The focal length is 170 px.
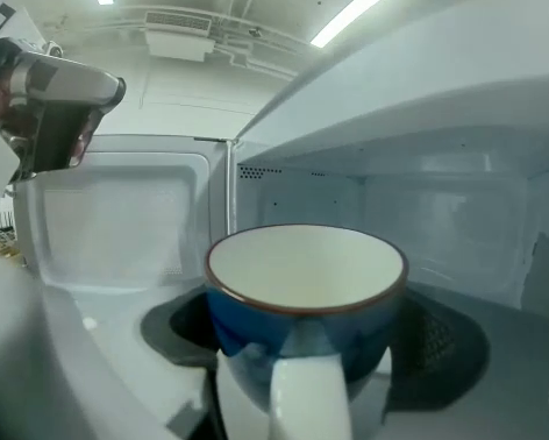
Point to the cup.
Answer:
[306, 279]

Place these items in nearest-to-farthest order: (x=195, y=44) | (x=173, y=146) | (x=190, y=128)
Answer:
(x=173, y=146) < (x=195, y=44) < (x=190, y=128)

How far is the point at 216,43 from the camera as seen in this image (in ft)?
5.890

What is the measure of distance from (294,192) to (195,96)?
125.97 inches

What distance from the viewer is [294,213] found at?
0.296m

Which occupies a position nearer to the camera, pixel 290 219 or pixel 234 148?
pixel 234 148

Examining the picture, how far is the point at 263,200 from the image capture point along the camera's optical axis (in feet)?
0.860

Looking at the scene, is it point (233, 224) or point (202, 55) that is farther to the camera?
point (202, 55)

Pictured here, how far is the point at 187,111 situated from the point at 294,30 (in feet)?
7.688

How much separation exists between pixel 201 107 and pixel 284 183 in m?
3.103

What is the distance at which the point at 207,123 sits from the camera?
102.65 inches

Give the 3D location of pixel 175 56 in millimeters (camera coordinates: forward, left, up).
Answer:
(1934, 1705, 2433)

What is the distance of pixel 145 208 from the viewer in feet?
0.716

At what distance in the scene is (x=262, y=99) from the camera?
2.773m

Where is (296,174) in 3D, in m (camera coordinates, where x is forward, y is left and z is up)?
(0.268, -0.033, 0.072)

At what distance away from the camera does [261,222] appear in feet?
0.892

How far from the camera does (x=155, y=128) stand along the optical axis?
2.363 m

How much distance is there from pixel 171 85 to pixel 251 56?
1.399 meters
